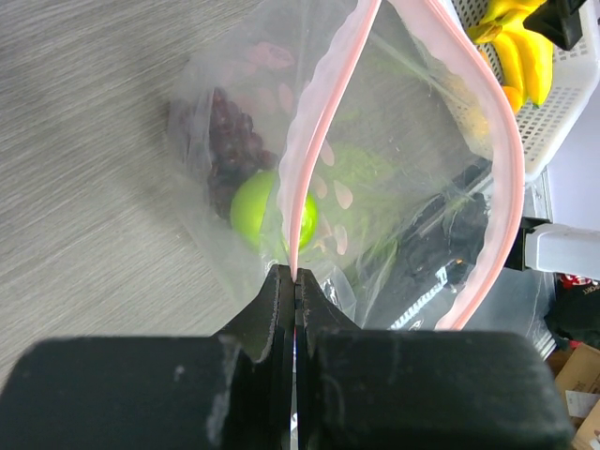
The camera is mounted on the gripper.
Let me know the depth of point (58, 60). Answer: The depth is 31.2 cm.
which is deeper point (165, 231) or point (549, 147) Answer: Point (549, 147) is deeper.
Need depth of point (141, 246) from the camera. Answer: I'd estimate 37.8 cm.
Kindly provide the distance between point (84, 209) and point (549, 147). Answer: Best guess: 63.0 cm.
I'd like the distance from the camera to point (31, 335). Answer: Roughly 34.3 cm from the viewpoint.
